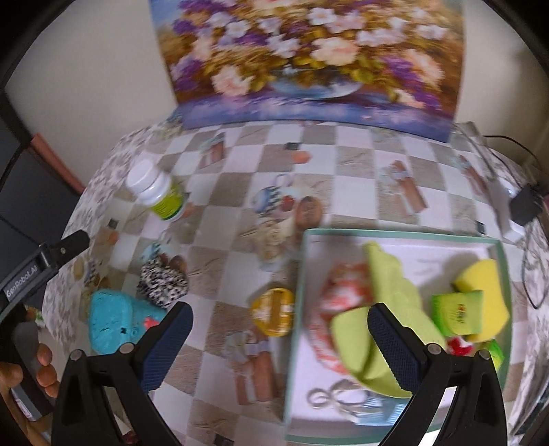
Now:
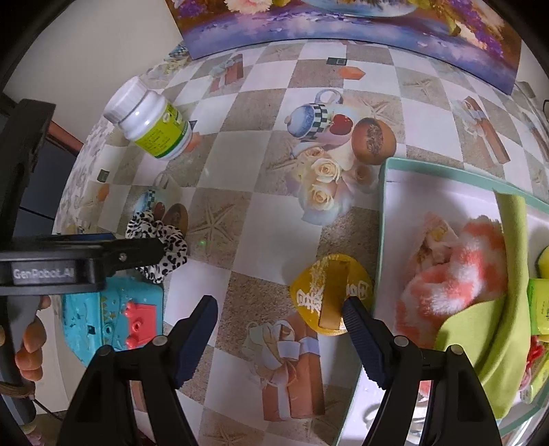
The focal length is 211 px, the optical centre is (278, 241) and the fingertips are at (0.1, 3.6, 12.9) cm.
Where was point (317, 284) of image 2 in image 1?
[266, 305]
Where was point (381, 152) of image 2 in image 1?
[312, 222]
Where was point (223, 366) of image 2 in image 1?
[210, 364]
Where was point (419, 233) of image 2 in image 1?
[328, 273]
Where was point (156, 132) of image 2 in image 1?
[164, 203]
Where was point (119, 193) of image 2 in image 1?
[129, 241]
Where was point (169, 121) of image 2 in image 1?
[172, 196]
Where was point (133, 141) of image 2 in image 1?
[147, 207]
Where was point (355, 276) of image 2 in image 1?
[288, 300]
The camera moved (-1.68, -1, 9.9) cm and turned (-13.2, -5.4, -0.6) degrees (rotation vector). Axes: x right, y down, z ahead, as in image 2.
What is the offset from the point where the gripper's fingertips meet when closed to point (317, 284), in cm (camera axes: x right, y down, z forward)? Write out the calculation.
Match in image 1: (266, 305)
Lens distortion: too large to triangulate
Estimated depth ≈ 12.7 cm
Right of the camera = (x − centre x) × depth / focal length = (317 − 278) × 12.7 / 211 = 2.3 cm
Down from the camera = (y − centre y) × depth / focal length = (284 − 241) × 12.7 / 211 = 2.6 cm
From the fingertips = (right, down, depth) − fingertips = (2.3, 2.6, 12.7) − (0.1, 3.6, 12.9) = (2.2, -1.0, -0.2) cm
Between the fingers? maybe
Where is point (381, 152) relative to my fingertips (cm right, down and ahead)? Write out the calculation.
Match in image 1: (312, 222)
Lens distortion: too large to triangulate
Estimated depth ≈ 14.8 cm
Right of the camera ≈ 8.5 cm
Down from the camera ≈ -7.4 cm
From the fingertips = (right, down, depth) − fingertips = (8.5, -7.4, 14.8) − (0.1, 3.6, 12.9) = (8.4, -11.0, 1.9) cm
Between the fingers? no
